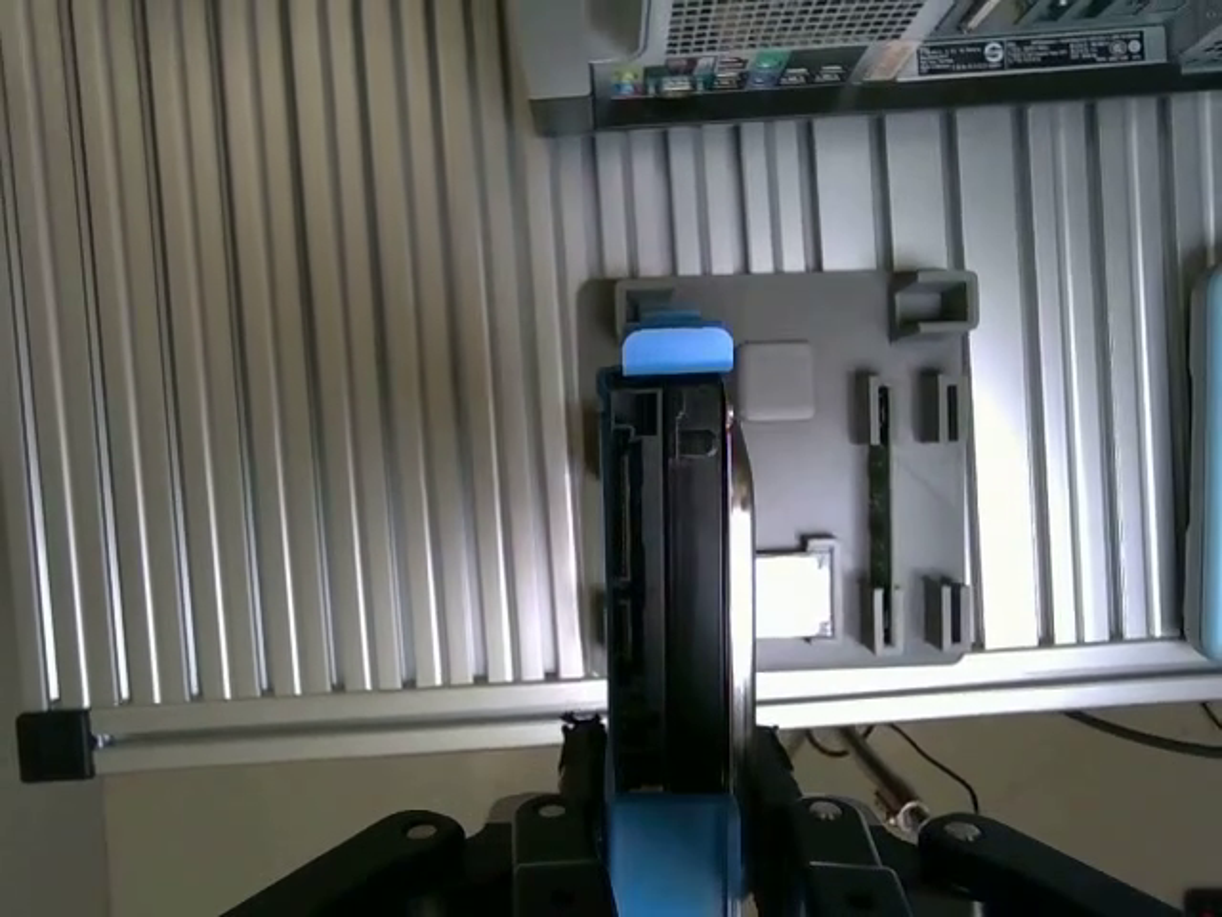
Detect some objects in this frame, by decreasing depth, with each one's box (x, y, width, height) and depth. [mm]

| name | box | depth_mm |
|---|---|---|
| white square module | [756, 539, 82, 101] | 395 |
| light blue plastic object | [607, 793, 138, 124] | 113 |

